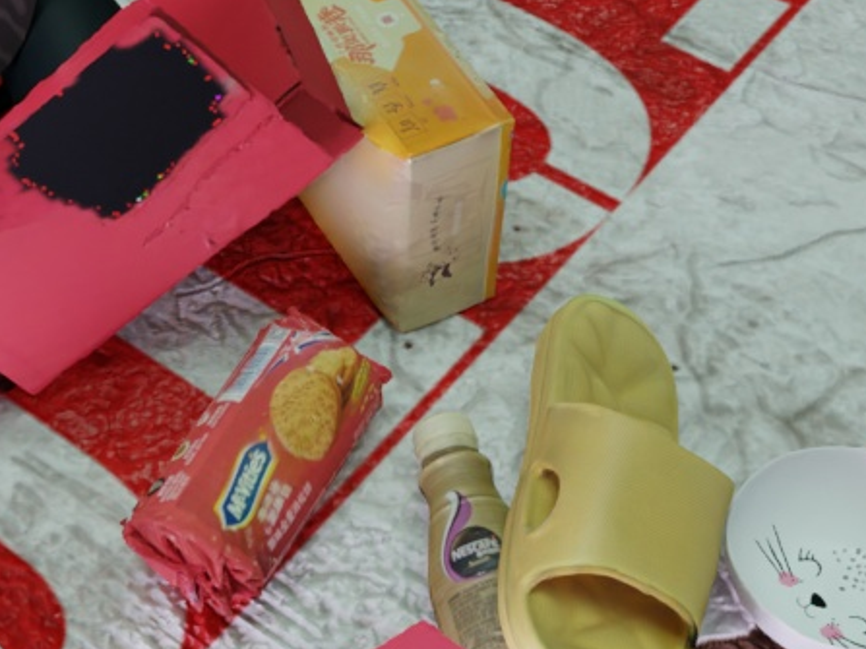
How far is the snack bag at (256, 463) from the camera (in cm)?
90.9
